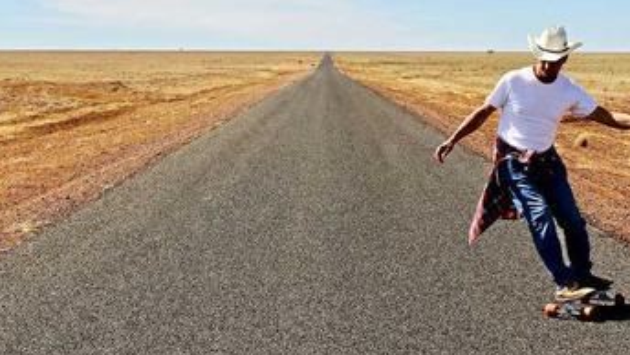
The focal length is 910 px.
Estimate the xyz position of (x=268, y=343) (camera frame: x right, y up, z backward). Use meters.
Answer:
(-0.29, -1.06, -5.93)

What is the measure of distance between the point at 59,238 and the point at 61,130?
19.0m

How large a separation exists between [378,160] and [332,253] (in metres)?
7.74

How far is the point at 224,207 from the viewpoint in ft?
37.2

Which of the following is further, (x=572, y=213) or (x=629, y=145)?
(x=629, y=145)

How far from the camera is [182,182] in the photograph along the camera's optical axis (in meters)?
13.7

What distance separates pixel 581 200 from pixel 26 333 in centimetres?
832

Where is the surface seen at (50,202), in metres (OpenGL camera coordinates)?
(-3.51, -0.32, -12.52)

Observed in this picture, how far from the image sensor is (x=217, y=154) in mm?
17379

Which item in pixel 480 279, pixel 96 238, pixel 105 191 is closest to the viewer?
pixel 480 279

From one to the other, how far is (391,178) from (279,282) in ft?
21.4

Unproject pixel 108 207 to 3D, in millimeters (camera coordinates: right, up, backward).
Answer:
(-2556, -368, -11669)

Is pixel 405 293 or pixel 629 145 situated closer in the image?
pixel 405 293

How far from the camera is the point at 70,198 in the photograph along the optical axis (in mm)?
12728

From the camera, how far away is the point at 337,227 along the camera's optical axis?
9.92 metres

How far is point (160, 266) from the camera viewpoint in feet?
27.1

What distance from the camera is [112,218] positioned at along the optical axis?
10.8 m

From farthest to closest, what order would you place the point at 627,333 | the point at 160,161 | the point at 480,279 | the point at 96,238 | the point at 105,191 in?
the point at 160,161 → the point at 105,191 → the point at 96,238 → the point at 480,279 → the point at 627,333

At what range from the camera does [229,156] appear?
1699 cm

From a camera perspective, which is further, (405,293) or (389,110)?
(389,110)

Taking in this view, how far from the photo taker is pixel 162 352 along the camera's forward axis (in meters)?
5.83

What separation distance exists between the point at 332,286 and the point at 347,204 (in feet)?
13.7

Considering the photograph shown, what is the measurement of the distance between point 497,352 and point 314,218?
5046 mm
